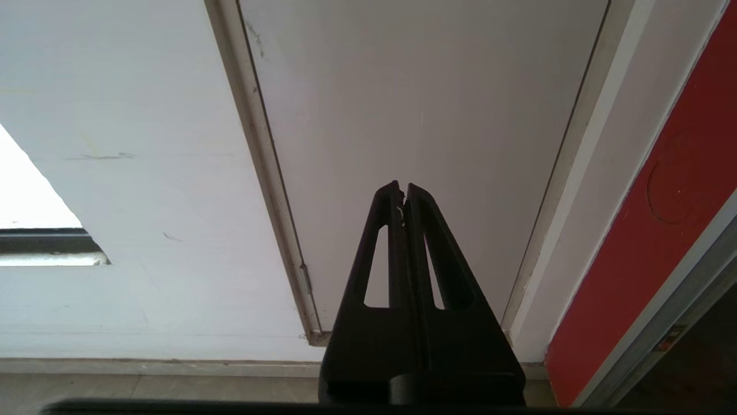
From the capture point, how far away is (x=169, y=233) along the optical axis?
3.703ft

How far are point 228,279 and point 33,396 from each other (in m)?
1.30

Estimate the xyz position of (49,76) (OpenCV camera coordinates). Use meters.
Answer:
(-0.725, -0.305, 0.834)

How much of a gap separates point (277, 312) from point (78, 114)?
84.7 centimetres

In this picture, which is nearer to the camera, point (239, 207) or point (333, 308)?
point (239, 207)

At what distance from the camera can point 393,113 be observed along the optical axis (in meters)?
0.87

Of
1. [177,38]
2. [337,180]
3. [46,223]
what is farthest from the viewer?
[46,223]

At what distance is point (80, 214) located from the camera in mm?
1107

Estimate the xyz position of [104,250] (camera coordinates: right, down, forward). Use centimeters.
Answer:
(-86.5, 12.3, 120.0)

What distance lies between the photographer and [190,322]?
4.729ft

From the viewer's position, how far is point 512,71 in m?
0.79

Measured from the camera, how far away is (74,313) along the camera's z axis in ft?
4.81

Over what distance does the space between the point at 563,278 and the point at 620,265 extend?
0.768 ft

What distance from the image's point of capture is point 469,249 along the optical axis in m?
1.18

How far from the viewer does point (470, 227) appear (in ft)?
3.66

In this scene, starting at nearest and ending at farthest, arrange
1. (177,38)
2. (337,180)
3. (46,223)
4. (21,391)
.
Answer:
1. (177,38)
2. (337,180)
3. (46,223)
4. (21,391)

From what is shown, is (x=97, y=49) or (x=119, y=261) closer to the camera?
(x=97, y=49)

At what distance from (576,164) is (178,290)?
1312 millimetres

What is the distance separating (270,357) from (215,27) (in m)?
1.33

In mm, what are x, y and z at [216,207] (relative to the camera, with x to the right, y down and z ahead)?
(-431, -15, 1043)

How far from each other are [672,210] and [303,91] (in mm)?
855

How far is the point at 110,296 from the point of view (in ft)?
4.48

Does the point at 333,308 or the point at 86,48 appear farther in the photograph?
the point at 333,308
